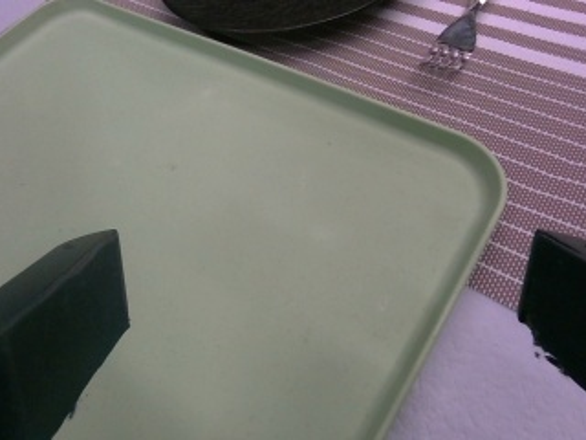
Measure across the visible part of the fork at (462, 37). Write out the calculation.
Actual span ~ 2.2 cm
Endpoints: (446, 27), (474, 44)
Span in pixels = sqrt((474 - 446)**2 + (44 - 27)**2) = 33 px
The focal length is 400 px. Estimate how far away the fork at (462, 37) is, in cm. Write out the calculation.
Distance = focal length * actual span / span in pixels = 400 * 2.2 / 33 = 26.7 cm
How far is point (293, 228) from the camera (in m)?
0.204
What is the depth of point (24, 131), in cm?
27.1
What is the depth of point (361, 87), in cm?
24.8
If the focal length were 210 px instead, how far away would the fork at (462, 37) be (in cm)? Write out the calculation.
Distance = focal length * actual span / span in pixels = 210 * 2.2 / 33 = 14.0 cm
